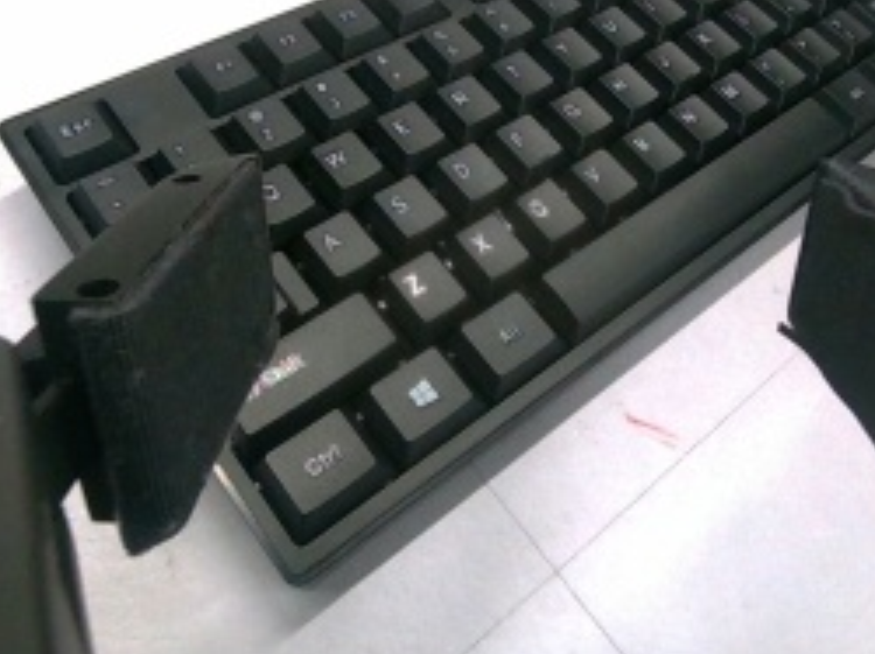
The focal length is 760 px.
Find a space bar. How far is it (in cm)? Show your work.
Pixel: (649, 246)
Edge pixels: (671, 189), (710, 243)
Size in the image = √((710 − 671)² + (243 − 189)²) = 67 px
Real size ≈ 1.7 cm
Distance = focal length × real size / size in the image = 760 × 1.7 / 67 = 19.3 cm
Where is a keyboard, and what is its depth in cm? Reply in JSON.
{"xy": [540, 117], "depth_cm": 20.4}
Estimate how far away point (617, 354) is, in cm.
18.7
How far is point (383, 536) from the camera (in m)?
0.155
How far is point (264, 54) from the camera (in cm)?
19.6
